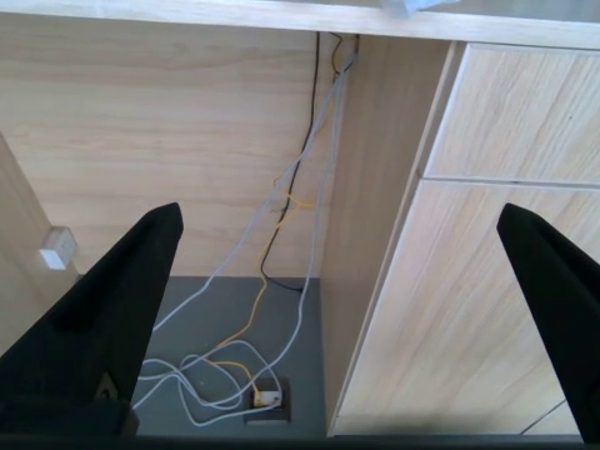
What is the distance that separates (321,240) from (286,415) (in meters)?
0.431

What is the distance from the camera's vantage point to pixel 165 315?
1143mm

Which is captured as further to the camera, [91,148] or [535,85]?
[91,148]

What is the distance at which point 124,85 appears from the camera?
82.2cm

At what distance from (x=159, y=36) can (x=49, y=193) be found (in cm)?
49.2

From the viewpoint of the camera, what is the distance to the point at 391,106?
0.474 meters

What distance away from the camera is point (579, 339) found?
0.089m

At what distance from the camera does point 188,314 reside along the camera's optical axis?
1130mm

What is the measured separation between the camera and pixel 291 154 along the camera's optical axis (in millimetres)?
921

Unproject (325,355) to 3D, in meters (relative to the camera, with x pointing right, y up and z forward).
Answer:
(0.062, -0.311, 0.986)

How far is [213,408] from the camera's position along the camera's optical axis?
99.0 centimetres

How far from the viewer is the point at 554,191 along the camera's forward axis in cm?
39.1

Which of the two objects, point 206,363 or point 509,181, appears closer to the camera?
point 509,181

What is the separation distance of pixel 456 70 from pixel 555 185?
0.162 m

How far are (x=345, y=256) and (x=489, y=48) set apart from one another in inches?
19.30

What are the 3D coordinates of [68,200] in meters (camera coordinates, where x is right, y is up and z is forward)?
(-0.549, 0.056, 1.024)

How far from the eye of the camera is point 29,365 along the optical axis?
2.92 inches

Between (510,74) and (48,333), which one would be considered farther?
(510,74)

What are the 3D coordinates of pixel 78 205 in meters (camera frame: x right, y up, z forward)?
(-0.532, 0.044, 1.036)

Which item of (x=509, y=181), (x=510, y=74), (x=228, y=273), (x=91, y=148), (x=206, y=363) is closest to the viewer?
(x=510, y=74)

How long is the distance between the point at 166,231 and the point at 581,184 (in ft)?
1.311

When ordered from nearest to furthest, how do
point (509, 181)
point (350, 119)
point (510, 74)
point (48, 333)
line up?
point (48, 333) → point (510, 74) → point (509, 181) → point (350, 119)

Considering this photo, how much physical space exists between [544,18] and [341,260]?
1.794ft
